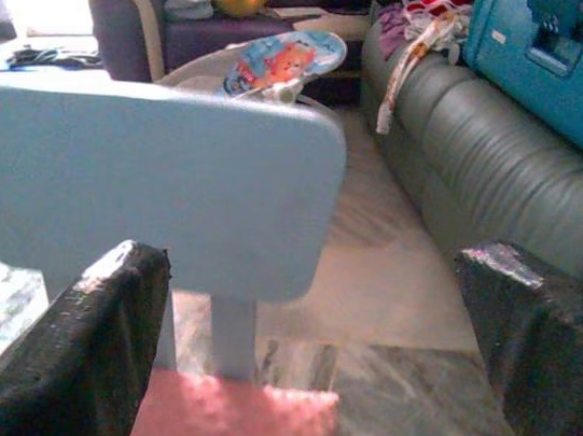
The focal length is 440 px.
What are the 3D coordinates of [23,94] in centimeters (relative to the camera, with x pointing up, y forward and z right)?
(9.8, 34.5, -21.2)

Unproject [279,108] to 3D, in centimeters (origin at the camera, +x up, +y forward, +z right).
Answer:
(8.3, 33.6, -0.9)

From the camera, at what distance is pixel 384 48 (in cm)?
121.3

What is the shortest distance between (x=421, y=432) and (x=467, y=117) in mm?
601

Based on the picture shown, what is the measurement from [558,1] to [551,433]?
33.08 inches

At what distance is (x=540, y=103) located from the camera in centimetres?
77.4

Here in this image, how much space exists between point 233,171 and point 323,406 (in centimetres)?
26.9

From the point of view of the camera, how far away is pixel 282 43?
1431mm

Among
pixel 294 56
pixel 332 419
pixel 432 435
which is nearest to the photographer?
pixel 332 419

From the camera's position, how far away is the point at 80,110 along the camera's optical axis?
0.344 m

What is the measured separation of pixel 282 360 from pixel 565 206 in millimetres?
563

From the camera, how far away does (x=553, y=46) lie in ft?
2.427

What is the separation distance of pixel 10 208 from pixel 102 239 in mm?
88

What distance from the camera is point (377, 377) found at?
0.860 m

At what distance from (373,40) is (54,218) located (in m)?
1.145

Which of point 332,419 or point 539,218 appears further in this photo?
point 539,218

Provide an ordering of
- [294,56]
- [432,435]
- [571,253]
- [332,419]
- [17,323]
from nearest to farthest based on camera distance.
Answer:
[332,419] → [571,253] → [432,435] → [17,323] → [294,56]

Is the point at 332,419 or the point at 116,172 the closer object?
the point at 116,172

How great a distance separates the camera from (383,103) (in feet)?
3.822

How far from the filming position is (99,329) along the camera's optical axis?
6.5cm

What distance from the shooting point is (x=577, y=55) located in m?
0.690

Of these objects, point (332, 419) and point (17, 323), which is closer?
point (332, 419)

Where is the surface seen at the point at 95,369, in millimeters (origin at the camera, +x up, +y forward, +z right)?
(-22, 64, -29)
